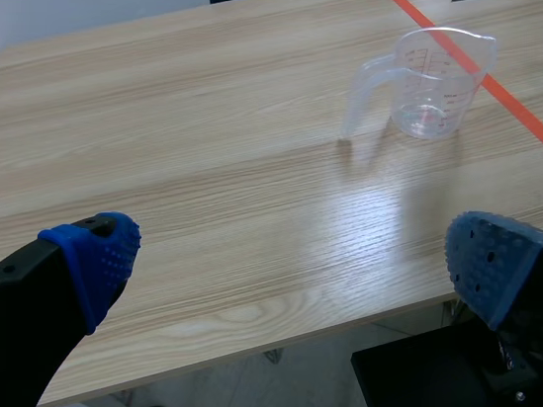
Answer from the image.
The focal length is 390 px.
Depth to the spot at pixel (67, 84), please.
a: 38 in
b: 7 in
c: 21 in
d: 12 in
c
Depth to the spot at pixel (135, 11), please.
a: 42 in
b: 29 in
b
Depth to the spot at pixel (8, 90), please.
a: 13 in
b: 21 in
b
